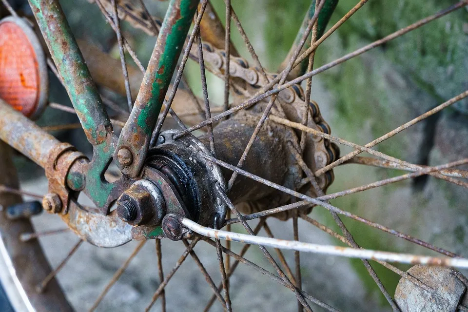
| depth to the axle nut near x=142, y=204 | 315 millimetres |
| closer: the rusty spoke near x=326, y=204 or the metal bracket near x=61, y=171 | The rusty spoke |
| farther from lens, pixel x=4, y=71 or pixel x=197, y=184 | Pixel x=4, y=71 |
| depth to pixel x=437, y=48 | 488 millimetres |
| distance camera to pixel x=13, y=209 | 480 millimetres |
